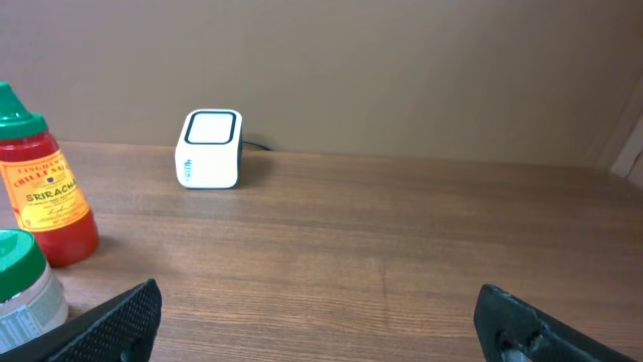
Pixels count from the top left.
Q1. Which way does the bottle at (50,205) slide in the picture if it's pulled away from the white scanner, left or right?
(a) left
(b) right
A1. (a) left

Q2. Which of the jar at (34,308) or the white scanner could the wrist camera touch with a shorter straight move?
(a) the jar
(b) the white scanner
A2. (a) the jar

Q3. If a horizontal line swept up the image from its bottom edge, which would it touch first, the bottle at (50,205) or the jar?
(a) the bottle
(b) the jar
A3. (b) the jar

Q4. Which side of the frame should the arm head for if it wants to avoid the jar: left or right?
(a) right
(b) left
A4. (a) right

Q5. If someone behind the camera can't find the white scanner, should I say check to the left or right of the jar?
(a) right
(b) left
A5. (a) right

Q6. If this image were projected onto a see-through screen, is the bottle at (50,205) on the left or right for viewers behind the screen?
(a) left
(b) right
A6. (b) right

